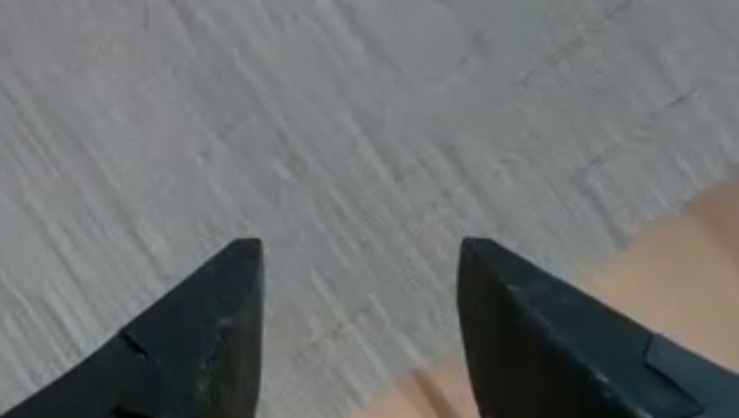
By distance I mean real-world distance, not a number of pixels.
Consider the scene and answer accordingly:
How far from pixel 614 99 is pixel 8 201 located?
0.154 meters

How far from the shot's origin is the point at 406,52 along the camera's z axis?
0.579 ft

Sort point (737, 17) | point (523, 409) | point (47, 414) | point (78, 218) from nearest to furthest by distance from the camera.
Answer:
point (47, 414)
point (523, 409)
point (737, 17)
point (78, 218)

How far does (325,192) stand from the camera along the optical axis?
0.609ft

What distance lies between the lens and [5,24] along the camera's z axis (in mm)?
185

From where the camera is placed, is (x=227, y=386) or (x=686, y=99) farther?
(x=686, y=99)

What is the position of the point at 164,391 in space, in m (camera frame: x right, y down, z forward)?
(-0.017, 0.015, 0.064)

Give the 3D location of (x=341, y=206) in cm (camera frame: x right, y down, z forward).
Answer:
(-0.7, -0.1, 18.6)

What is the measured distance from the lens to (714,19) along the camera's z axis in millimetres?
168

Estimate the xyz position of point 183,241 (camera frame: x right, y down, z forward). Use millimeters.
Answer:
(-48, 8, 192)

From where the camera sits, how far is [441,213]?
0.184 metres

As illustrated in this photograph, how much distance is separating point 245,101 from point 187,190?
0.090 feet

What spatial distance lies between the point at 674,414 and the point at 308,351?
0.137 m

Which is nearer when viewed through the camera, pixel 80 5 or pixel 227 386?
pixel 227 386

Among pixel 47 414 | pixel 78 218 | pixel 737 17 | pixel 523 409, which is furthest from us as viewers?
pixel 78 218

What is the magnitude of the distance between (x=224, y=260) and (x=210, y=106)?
0.314ft

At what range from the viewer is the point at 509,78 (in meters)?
0.175

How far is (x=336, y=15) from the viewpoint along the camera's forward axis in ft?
0.579

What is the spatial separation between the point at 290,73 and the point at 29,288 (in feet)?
0.304

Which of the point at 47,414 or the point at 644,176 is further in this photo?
the point at 644,176

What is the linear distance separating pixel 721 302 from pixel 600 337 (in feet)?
0.382

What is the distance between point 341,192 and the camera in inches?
7.30

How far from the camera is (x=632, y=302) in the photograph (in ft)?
0.600
